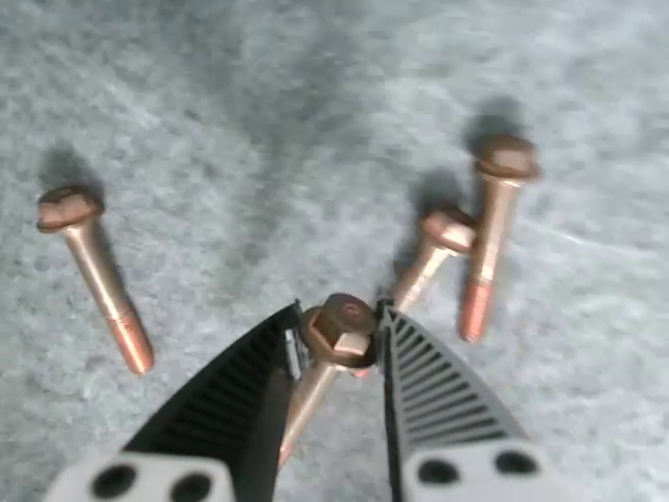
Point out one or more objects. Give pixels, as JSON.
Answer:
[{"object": "copper bolt", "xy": [314, 389]}]

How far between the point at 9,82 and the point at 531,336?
0.196 m

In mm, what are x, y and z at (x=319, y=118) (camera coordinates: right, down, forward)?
(-5, -41, 147)

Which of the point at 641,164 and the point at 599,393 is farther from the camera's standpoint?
the point at 599,393

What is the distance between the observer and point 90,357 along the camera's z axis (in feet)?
0.619

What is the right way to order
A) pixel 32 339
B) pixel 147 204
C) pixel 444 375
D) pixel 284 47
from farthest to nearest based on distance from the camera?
pixel 32 339 > pixel 147 204 > pixel 284 47 > pixel 444 375

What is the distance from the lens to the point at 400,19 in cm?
13.5

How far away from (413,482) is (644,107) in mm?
135

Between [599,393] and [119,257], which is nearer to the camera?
[119,257]

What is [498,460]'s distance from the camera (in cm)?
7.2

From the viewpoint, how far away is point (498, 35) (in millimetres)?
136

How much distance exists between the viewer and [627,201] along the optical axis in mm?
156

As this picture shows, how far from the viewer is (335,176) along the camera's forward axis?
0.155 metres

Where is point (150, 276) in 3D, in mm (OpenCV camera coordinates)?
(-68, 10, 172)

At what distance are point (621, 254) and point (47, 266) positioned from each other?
0.204 metres

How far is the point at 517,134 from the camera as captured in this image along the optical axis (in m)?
0.148

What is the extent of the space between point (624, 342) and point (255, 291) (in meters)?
0.140

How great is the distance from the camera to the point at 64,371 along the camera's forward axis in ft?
0.630
